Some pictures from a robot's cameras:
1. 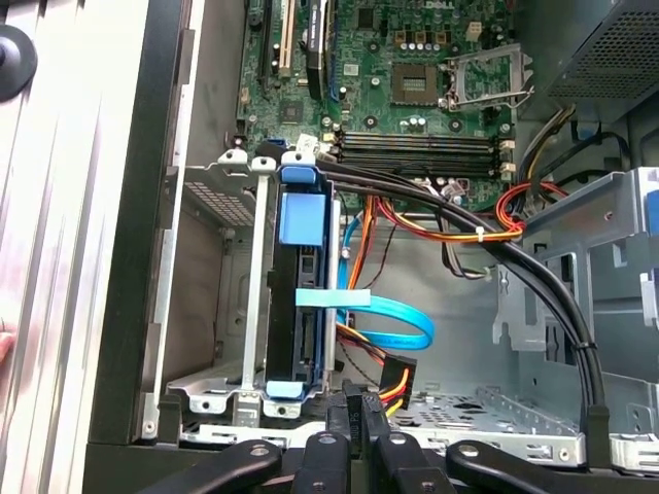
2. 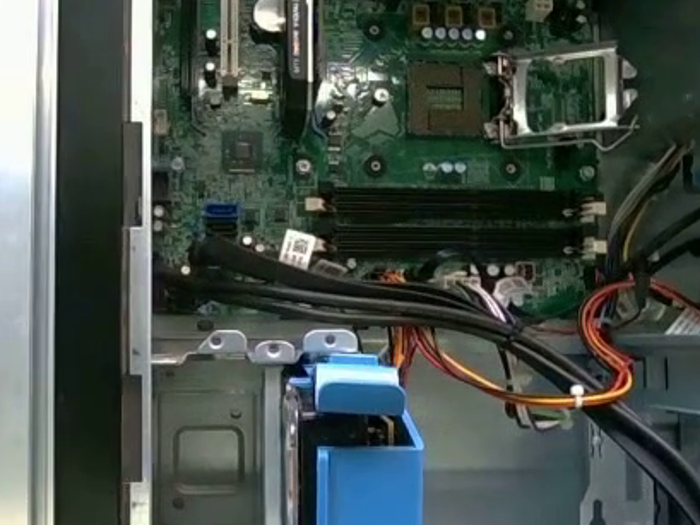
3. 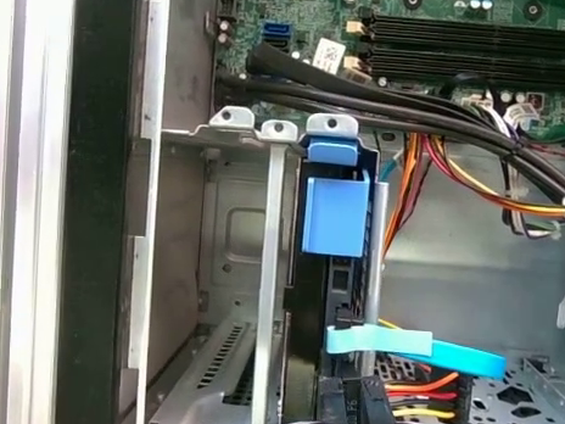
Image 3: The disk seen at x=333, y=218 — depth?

0.165 m.

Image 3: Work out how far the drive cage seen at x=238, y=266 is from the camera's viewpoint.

0.329 m.

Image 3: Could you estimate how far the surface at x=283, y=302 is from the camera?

0.174 m.

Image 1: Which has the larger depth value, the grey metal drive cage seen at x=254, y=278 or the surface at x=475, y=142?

The surface at x=475, y=142.

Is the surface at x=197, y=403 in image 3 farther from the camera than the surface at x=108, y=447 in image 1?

Yes.

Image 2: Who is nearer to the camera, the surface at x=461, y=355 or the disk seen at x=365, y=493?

The disk seen at x=365, y=493.

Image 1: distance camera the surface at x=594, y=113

0.353 m.

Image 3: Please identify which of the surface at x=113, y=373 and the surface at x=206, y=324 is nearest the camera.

The surface at x=113, y=373.

